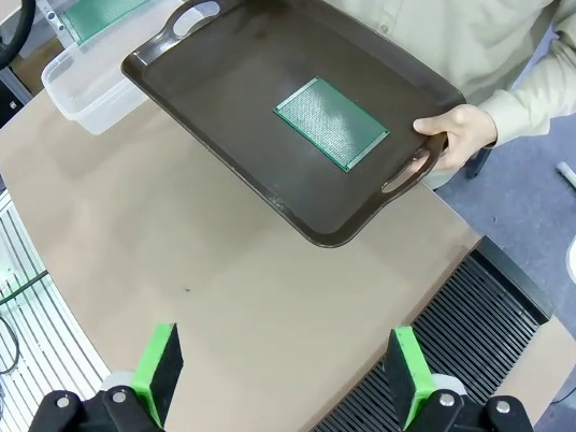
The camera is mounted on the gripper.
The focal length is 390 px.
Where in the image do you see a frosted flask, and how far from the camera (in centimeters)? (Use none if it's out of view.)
none

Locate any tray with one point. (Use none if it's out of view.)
(x=222, y=76)

